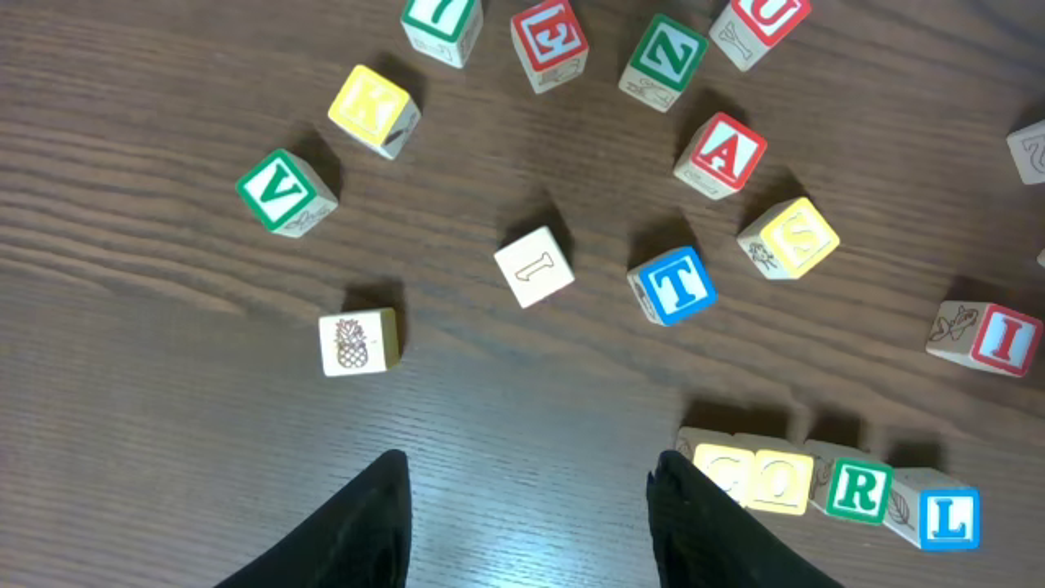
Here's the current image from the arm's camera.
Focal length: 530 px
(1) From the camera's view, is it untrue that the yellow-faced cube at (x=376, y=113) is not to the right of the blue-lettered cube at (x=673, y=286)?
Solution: No
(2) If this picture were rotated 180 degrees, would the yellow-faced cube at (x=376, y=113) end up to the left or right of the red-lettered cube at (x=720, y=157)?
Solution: Right
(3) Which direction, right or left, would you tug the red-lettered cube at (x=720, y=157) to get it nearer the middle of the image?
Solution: Left
